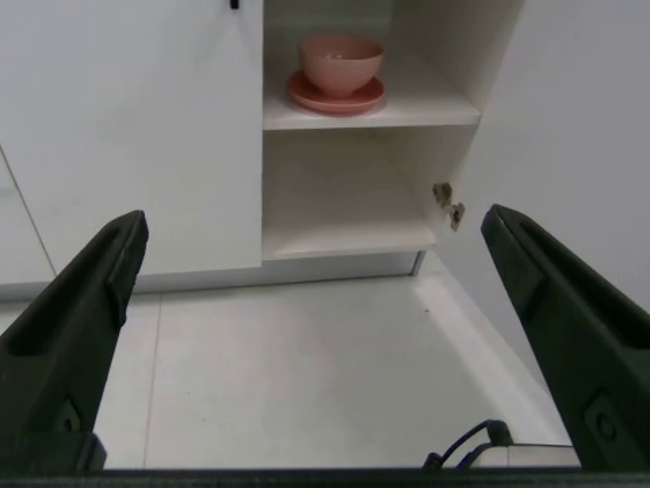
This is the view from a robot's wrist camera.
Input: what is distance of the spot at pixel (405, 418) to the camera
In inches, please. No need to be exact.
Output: 31 inches.
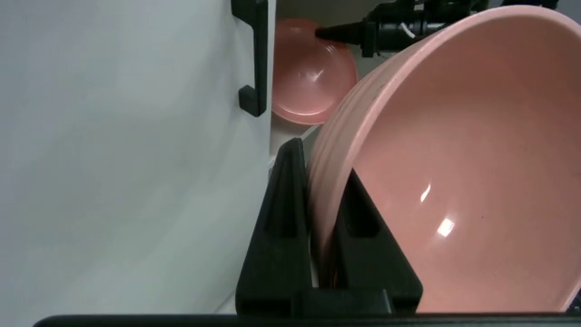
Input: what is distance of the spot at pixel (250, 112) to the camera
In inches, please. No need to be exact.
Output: 10 inches.
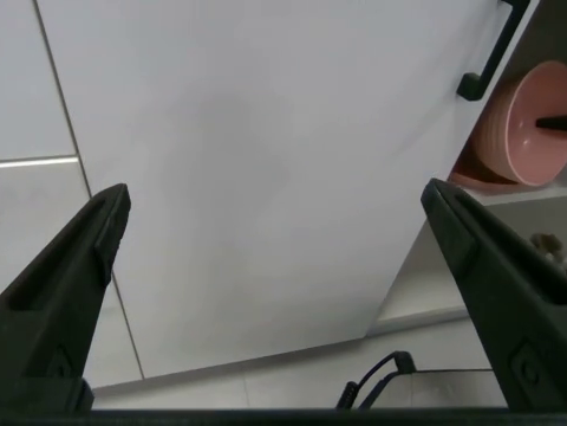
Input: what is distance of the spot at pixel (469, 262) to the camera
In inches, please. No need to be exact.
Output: 4 inches.
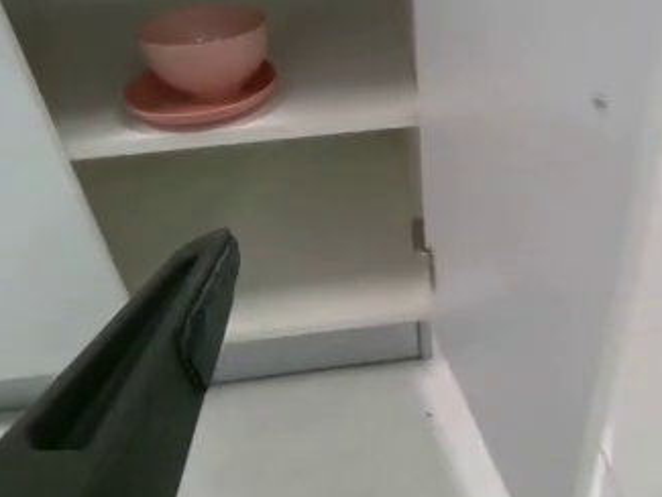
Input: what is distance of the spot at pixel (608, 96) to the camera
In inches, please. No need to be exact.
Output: 13 inches.
